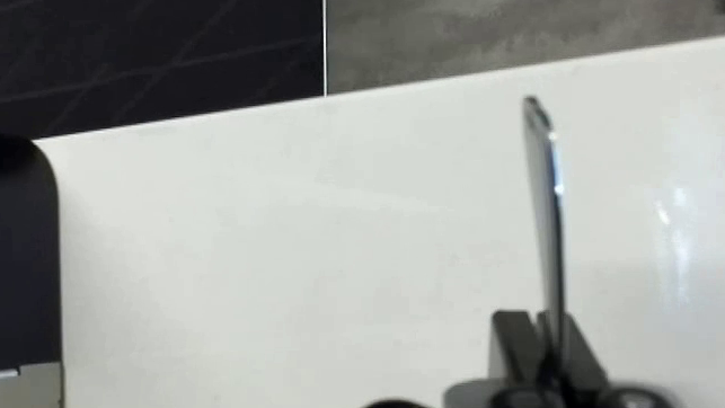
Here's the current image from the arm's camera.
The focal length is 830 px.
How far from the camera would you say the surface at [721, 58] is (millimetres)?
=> 178 mm
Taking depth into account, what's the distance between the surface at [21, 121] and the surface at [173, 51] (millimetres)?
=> 444 mm
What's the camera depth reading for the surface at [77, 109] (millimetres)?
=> 1642 mm
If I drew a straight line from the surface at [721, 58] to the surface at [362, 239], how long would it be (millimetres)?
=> 99 mm
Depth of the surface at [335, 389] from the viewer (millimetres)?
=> 228 mm
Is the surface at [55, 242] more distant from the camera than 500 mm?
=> no
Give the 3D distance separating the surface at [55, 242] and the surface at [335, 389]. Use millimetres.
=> 126 mm
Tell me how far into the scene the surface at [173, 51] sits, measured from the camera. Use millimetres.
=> 1506 mm
